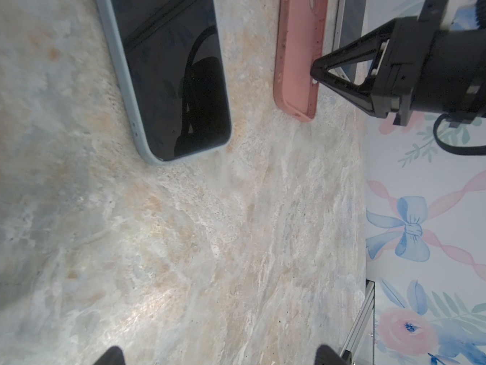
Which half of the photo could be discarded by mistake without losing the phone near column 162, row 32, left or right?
Right.

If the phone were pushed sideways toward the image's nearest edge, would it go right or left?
Left.

